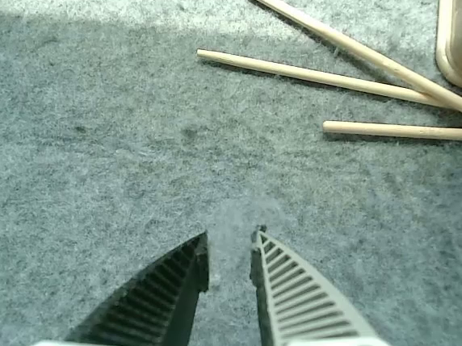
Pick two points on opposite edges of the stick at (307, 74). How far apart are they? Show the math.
True size ≈ 12.4 cm
Edge pixels: (197, 53), (436, 100)
Size in pixels = sqrt((436 - 197)^2 + (100 - 53)^2) = 244 px
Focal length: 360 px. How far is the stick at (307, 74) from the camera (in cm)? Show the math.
Distance from the camera = focal length * true size / size in pixels = 360 * 12.4 / 244 = 18.3 cm
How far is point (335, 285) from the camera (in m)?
0.16
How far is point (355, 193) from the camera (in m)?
0.17
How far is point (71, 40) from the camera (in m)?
0.22
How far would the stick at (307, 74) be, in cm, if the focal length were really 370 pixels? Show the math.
Distance from the camera = focal length * true size / size in pixels = 370 * 12.4 / 244 = 18.8 cm
